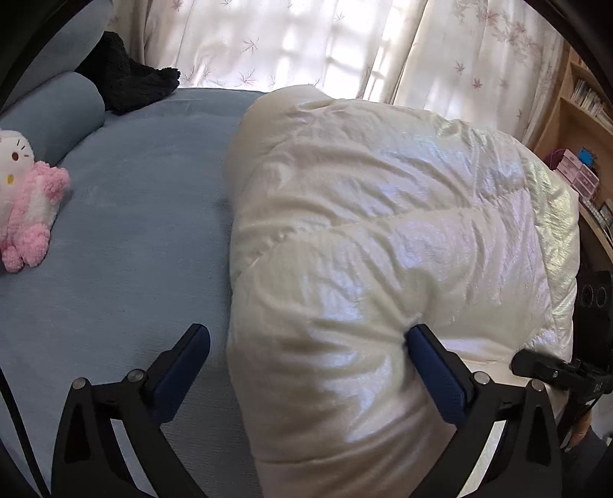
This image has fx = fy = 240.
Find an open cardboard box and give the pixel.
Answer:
not in frame
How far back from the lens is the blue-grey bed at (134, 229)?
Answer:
197 mm
